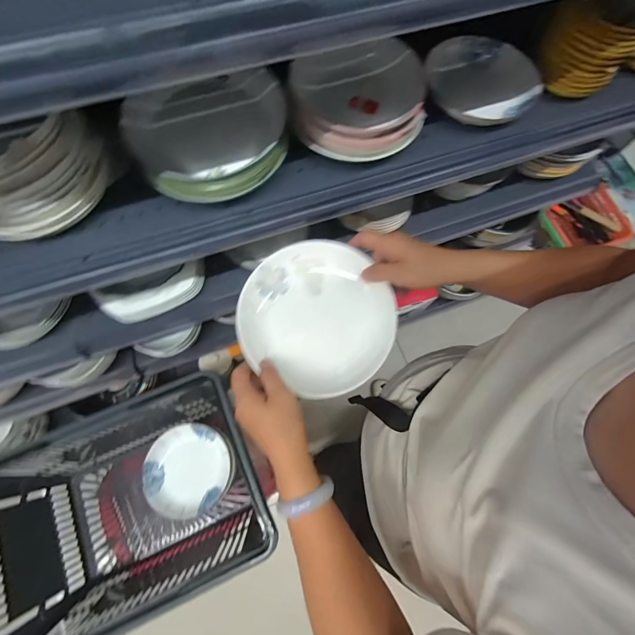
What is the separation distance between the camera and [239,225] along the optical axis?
474 millimetres

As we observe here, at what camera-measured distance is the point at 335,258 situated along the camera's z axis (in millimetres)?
415

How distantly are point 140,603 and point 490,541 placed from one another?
596 millimetres

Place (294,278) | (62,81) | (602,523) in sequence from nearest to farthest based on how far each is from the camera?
(602,523) → (62,81) → (294,278)

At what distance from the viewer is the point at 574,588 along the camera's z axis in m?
0.14

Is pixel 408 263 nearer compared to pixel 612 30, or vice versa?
pixel 408 263

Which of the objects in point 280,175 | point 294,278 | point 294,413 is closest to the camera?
point 294,413

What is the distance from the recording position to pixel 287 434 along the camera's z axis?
330mm

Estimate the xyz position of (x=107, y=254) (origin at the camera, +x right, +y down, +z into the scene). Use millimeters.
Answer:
(-276, -83, 447)

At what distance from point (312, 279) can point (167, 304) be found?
0.34 meters

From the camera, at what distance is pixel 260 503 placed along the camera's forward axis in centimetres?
55.0

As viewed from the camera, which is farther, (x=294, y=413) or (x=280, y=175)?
(x=280, y=175)

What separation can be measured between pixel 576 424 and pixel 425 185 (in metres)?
0.41

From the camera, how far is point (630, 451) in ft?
0.56

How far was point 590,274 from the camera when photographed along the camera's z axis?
0.36 meters

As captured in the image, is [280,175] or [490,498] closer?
[490,498]

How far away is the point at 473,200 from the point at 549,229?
0.73 m

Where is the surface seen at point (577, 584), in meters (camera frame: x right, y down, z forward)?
(0.110, 0.112, 0.143)

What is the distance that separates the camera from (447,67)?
0.54m

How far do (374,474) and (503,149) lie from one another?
1.663 ft

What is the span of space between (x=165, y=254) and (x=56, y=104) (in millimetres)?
232

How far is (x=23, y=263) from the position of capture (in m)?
0.42

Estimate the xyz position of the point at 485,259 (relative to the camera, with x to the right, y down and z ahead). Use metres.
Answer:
(0.186, -0.064, 0.377)
